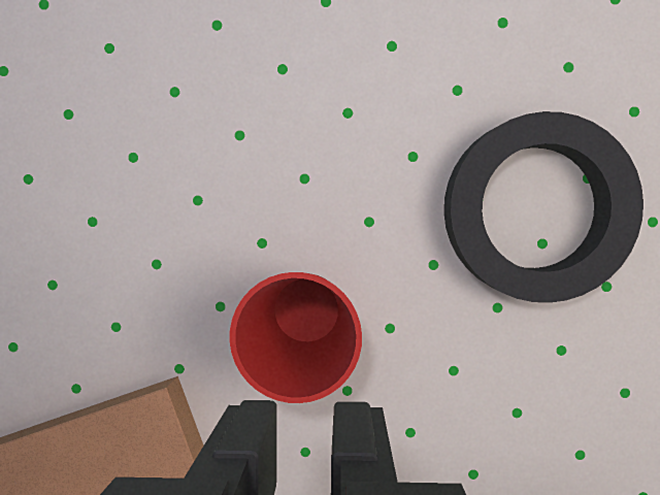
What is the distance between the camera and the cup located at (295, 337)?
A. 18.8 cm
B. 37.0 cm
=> B
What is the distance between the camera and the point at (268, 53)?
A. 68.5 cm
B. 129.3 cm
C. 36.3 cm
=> C
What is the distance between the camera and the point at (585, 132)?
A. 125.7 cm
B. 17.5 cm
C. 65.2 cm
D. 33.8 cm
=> D
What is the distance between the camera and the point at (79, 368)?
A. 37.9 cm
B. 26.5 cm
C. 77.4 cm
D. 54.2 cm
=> A
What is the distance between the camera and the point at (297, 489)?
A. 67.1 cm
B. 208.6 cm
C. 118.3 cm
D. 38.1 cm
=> D
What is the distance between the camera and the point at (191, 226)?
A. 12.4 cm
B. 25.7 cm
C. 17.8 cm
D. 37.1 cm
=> D
